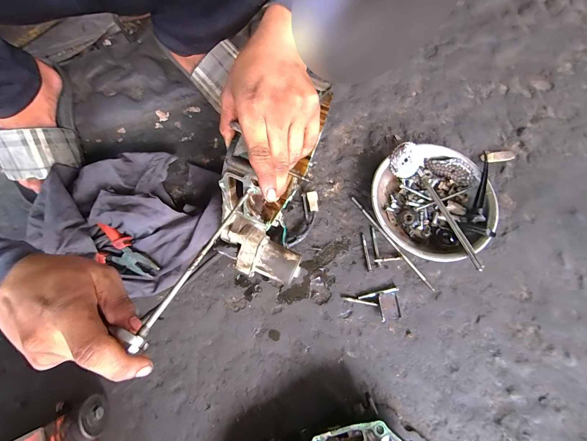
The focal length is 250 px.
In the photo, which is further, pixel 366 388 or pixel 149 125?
pixel 149 125

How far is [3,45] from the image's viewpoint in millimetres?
353

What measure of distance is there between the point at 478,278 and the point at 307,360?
321 millimetres

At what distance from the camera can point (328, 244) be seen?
44.1 cm

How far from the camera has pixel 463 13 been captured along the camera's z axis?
0.594 meters

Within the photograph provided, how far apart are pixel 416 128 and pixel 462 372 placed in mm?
442

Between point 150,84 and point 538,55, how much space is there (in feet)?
2.797

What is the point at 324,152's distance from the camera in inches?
19.45

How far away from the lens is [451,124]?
1.735ft

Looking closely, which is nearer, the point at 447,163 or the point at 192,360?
the point at 192,360

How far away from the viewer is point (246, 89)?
223 millimetres

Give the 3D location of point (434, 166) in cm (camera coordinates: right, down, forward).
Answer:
(26.6, -10.2, 47.5)

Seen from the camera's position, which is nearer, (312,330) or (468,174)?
(312,330)

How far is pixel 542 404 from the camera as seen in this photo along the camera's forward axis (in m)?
0.383

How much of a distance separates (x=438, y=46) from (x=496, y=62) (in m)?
0.142

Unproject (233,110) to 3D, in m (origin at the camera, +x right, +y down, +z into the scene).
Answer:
(-0.063, -0.115, 0.265)

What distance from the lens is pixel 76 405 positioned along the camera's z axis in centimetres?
33.5

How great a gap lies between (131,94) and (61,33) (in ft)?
1.376

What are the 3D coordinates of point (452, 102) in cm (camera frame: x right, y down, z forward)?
(34.2, -25.4, 54.1)

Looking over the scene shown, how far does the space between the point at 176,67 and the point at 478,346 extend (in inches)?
29.08

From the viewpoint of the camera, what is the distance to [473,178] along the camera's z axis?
18.00 inches
